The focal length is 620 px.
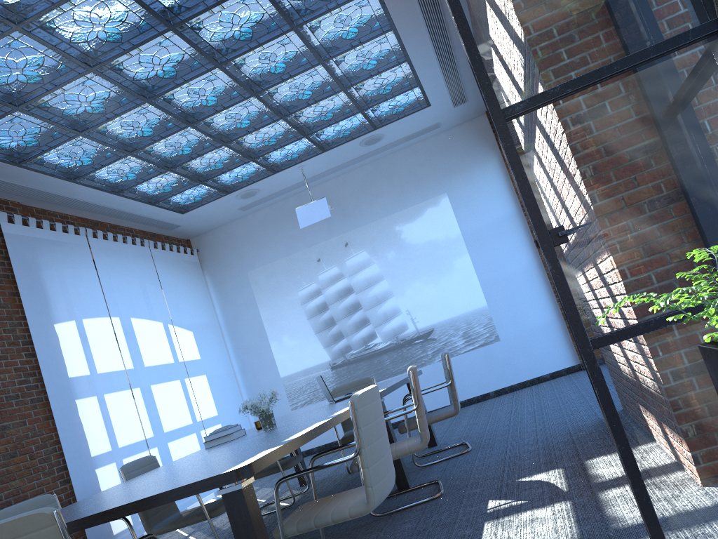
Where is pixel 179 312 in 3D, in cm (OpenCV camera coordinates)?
(-265, 27, 917)

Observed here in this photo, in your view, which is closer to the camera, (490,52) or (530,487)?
(490,52)

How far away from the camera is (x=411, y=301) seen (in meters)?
9.47

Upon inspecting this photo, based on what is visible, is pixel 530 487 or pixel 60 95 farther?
pixel 60 95

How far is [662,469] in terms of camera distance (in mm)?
1991

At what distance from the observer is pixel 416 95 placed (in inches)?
306

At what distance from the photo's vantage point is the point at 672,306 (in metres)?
0.95

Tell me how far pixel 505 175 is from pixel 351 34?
404 cm

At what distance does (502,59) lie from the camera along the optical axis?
85.0 inches

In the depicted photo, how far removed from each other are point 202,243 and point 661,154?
9.14 meters

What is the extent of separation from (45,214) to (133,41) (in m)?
3.28

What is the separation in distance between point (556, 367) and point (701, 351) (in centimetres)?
825

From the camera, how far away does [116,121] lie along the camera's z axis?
598 centimetres

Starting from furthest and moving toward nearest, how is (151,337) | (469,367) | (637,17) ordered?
(469,367), (151,337), (637,17)

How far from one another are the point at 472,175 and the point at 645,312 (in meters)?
7.53

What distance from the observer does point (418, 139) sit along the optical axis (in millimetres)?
9367

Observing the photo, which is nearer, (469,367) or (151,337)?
(151,337)

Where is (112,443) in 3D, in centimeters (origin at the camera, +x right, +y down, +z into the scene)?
(-273, 165, 687)

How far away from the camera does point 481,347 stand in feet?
30.1

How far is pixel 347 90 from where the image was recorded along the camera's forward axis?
6975 millimetres

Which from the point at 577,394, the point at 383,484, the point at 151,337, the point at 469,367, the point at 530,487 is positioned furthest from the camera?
the point at 469,367

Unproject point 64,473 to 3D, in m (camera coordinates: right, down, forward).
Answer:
(-2.94, 1.78, 6.19)

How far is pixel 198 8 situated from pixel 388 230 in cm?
527
